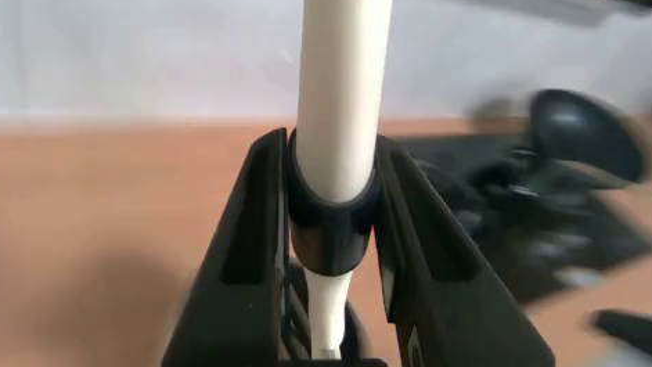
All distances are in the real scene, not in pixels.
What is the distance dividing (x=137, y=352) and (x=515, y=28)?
37.24 inches

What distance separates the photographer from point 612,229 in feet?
3.522

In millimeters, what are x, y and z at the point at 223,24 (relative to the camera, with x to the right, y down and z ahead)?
(-160, -245, 673)

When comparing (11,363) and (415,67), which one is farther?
(415,67)

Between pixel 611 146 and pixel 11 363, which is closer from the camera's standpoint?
pixel 11 363

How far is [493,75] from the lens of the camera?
1.110 m

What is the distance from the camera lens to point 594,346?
760 millimetres

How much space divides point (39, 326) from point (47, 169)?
0.226 metres

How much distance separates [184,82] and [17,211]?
0.317 meters

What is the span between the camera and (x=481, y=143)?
1.145 m

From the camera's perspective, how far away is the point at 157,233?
56.8cm

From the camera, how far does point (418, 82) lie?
3.366ft

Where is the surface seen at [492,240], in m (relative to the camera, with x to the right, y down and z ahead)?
(0.307, 0.106, 0.868)

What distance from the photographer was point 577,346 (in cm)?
75.7

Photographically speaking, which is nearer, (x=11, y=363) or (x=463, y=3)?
(x=11, y=363)

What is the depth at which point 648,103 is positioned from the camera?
160.4 centimetres

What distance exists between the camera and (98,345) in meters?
0.442

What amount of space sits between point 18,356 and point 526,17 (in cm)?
102.9

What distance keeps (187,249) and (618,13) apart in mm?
1145

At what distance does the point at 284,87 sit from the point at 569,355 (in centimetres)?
65.4

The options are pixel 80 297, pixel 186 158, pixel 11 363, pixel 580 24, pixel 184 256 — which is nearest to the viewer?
pixel 11 363

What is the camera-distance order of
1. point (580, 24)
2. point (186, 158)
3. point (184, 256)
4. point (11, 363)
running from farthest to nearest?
point (580, 24) → point (186, 158) → point (184, 256) → point (11, 363)

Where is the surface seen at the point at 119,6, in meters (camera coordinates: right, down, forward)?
(-0.277, -0.237, 0.571)
